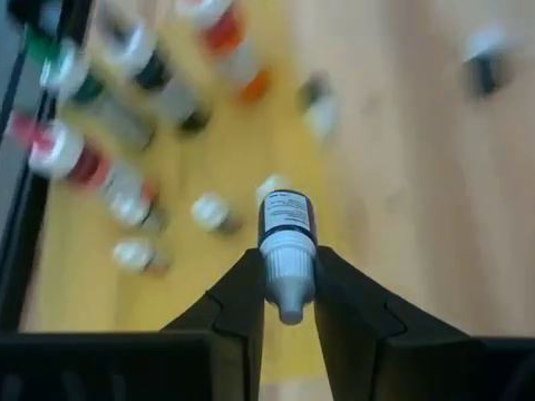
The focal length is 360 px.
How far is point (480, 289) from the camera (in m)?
0.20
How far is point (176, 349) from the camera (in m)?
0.04
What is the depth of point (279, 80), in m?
0.30
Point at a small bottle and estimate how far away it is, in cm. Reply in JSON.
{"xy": [227, 50], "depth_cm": 24.8}
